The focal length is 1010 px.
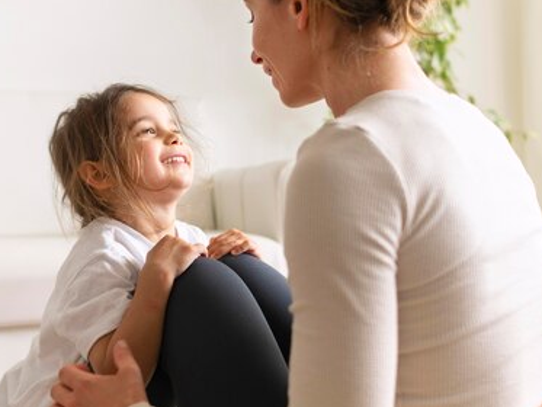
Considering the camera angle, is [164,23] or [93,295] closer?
[93,295]

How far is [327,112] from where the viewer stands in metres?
3.79

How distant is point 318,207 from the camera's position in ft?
2.70

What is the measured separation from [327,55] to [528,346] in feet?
1.16

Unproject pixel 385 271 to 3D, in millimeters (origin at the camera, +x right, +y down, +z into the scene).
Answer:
(95, 56, 835)

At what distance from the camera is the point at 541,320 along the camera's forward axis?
3.30 feet

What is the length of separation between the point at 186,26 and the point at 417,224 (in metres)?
2.79

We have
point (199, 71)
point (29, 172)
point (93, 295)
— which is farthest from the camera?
point (199, 71)

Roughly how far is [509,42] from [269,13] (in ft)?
10.6

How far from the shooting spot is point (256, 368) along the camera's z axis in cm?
107

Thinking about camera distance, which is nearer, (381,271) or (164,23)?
(381,271)

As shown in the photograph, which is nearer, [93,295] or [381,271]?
[381,271]

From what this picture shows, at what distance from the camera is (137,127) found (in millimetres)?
1545

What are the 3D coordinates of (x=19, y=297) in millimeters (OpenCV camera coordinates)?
(-544, 203, 2178)

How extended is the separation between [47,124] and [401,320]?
233 cm

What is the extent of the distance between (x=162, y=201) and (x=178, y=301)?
392 millimetres

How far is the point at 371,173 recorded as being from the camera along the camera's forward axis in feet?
2.73

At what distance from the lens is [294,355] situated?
2.83ft

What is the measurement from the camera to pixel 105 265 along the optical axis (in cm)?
139

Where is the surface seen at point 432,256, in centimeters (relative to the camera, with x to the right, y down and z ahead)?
(14, 5, 87)

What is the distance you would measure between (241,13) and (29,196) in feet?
3.64

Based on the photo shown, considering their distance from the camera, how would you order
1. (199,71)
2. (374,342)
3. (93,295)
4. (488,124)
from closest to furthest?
(374,342), (488,124), (93,295), (199,71)

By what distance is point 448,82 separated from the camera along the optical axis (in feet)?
11.9
